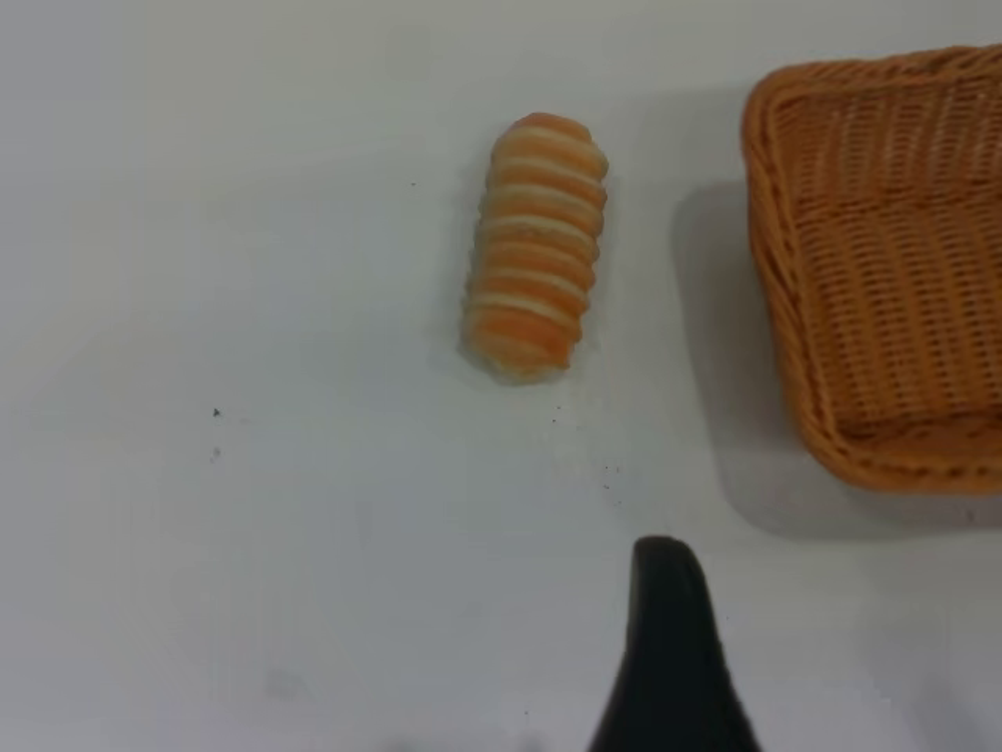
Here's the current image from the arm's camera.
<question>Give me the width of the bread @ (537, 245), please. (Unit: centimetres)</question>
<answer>around 6.5 centimetres</answer>
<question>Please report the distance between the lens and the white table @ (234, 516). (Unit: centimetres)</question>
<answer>around 45.2 centimetres</answer>
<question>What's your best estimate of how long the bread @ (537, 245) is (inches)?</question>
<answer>around 5.8 inches</answer>
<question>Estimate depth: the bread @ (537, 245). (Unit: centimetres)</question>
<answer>around 47.6 centimetres</answer>
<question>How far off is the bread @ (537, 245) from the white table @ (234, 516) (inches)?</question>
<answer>around 7.7 inches</answer>
